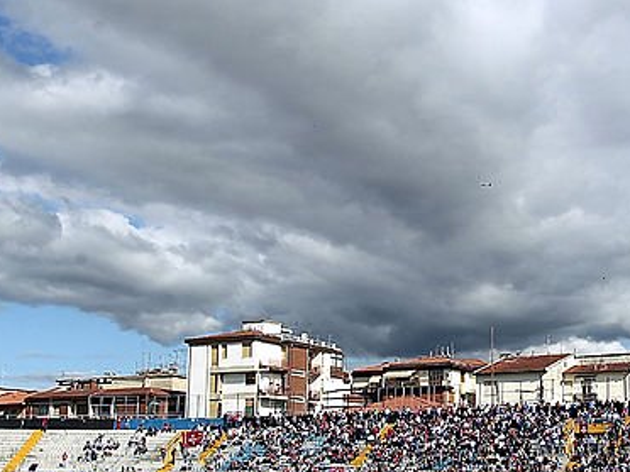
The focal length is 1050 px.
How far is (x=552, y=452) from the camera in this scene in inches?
2613

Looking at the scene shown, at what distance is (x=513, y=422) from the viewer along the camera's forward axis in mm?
73658

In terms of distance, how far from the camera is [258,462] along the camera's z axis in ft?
251

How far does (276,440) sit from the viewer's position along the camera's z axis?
81.0 meters

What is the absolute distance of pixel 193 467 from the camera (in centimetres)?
7888

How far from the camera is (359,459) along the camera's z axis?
74.5 m

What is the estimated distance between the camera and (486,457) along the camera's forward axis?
6905 centimetres

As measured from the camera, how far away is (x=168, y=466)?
80058 mm

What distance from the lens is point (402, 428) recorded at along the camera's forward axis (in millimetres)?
78331
